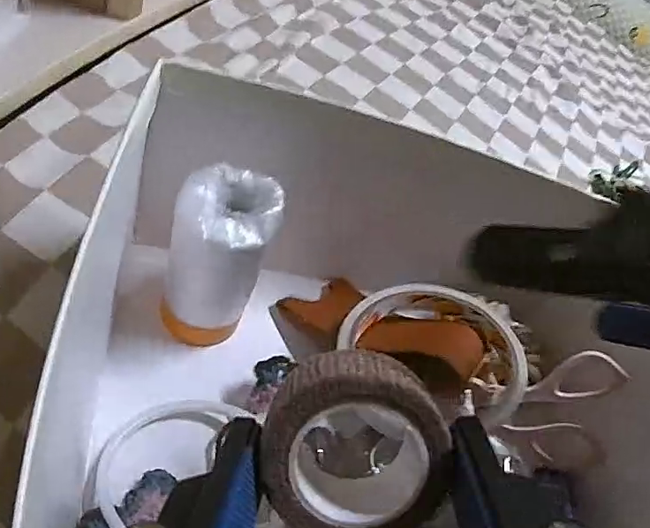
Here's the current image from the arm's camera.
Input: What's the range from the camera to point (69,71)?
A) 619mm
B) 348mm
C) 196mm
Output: B
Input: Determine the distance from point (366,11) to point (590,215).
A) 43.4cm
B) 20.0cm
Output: A
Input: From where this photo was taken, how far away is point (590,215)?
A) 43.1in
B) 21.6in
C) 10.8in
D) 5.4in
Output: C
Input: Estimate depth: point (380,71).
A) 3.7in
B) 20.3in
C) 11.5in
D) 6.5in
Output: B
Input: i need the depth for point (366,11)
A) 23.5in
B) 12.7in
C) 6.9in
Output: A
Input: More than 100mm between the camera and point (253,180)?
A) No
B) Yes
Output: B
